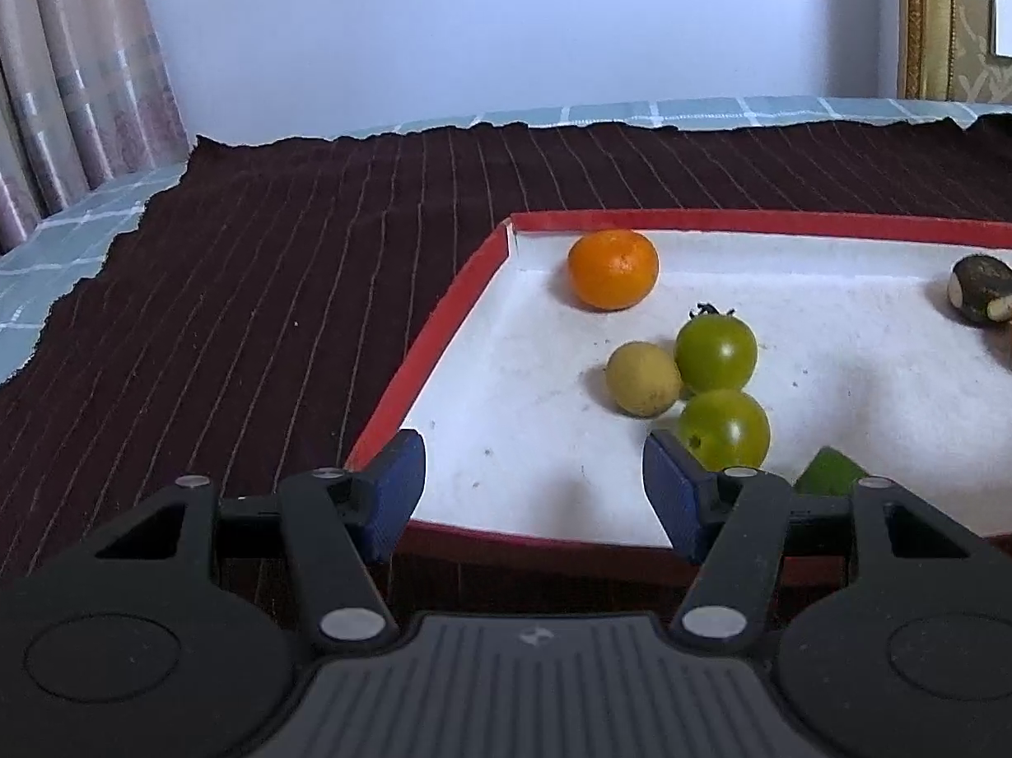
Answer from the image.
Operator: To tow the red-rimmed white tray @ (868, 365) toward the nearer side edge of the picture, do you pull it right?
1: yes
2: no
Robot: 1
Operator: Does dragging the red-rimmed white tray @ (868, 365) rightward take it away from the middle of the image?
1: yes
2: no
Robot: 1
